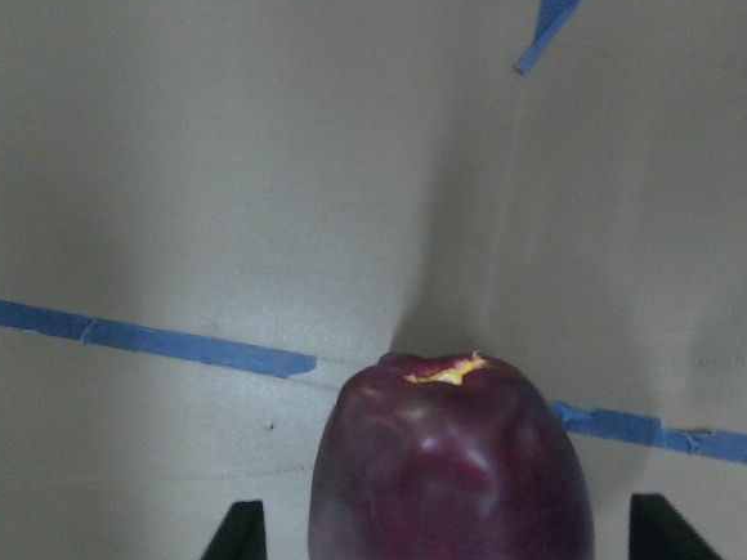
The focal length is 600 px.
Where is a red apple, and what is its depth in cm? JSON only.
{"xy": [450, 500], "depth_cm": 13.7}
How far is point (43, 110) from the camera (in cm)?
18.9
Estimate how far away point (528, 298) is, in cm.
17.9
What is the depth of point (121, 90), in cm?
18.3
